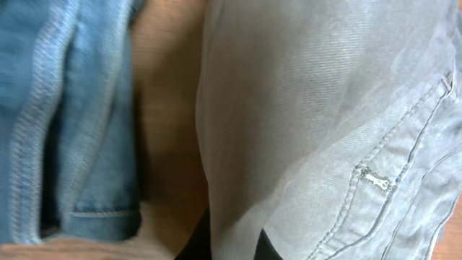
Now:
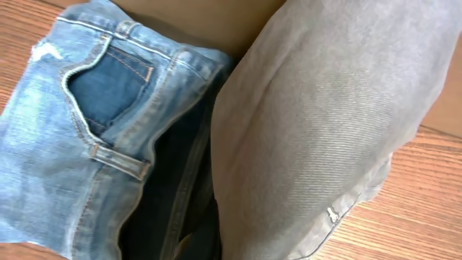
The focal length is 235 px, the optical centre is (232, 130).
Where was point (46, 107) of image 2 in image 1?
out of view
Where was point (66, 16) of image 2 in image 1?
out of view
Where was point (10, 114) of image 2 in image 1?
out of view
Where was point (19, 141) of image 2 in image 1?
out of view
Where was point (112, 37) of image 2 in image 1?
out of view
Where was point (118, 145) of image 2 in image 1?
out of view
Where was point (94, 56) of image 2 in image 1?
out of view
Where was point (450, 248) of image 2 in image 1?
out of view
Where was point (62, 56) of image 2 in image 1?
out of view
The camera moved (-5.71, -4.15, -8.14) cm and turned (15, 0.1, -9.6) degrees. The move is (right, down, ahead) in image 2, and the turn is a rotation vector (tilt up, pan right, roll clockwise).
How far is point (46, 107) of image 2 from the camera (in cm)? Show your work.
Match in image 1: out of view, so can't triangulate
Estimated depth ≈ 19.1 cm
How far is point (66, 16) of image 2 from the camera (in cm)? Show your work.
Match in image 1: out of view, so can't triangulate
Estimated depth ≈ 21.1 cm
